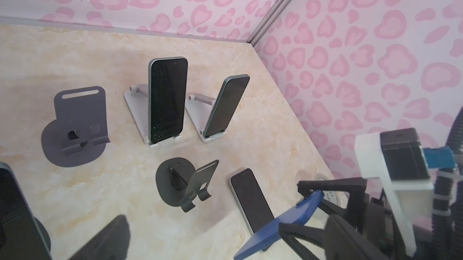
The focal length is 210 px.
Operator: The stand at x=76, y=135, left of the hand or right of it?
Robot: I'd say left.
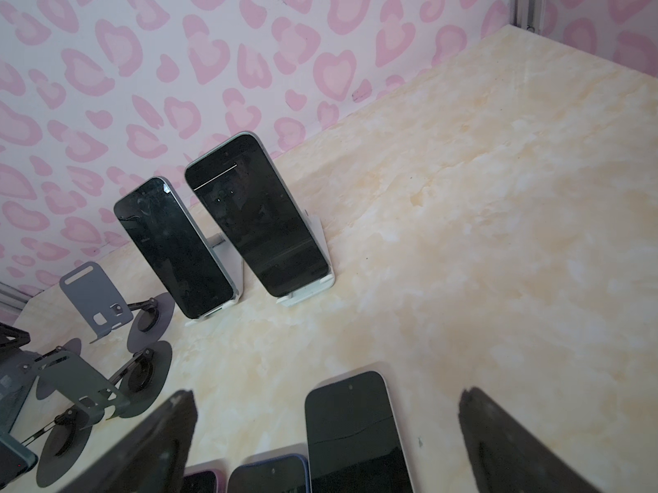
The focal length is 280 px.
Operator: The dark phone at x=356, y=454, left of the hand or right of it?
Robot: I'd say right.
